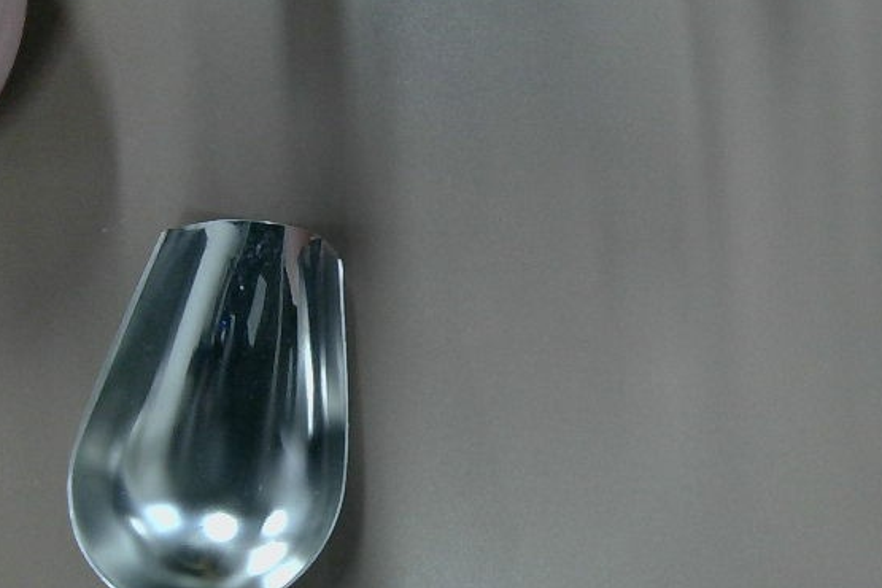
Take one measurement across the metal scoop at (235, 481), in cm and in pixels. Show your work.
True span ≈ 9.7 cm
Edge pixels: (81, 427), (336, 517)
Span in the image = √((336 − 81)² + (517 − 427)²) = 270 px
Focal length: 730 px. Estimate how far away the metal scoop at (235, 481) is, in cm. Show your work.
Depth = focal length × true span / span in the image = 730 × 9.7 / 270 = 26.2 cm
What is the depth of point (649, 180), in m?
0.299
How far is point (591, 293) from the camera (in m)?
0.300
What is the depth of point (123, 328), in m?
0.274
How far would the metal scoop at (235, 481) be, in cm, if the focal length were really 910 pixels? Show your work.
Depth = focal length × true span / span in the image = 910 × 9.7 / 270 = 32.7 cm
